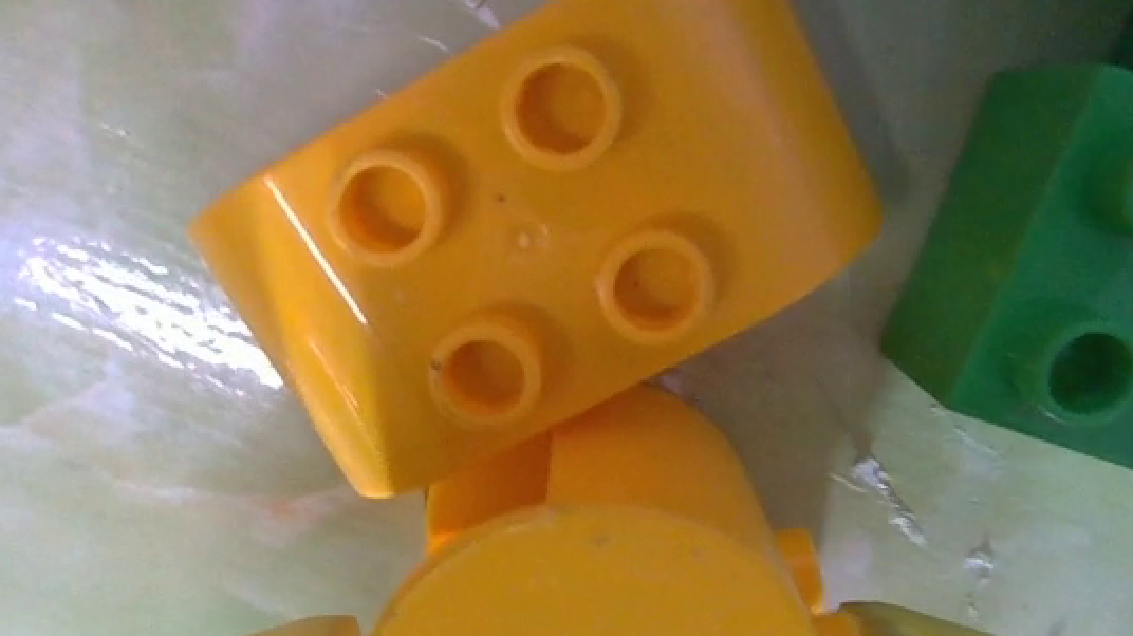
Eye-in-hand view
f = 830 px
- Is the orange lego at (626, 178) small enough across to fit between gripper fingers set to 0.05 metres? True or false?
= True.
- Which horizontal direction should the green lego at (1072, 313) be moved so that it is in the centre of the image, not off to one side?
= left
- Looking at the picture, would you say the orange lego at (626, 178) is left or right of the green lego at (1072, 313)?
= left
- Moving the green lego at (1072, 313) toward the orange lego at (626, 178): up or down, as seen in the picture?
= up
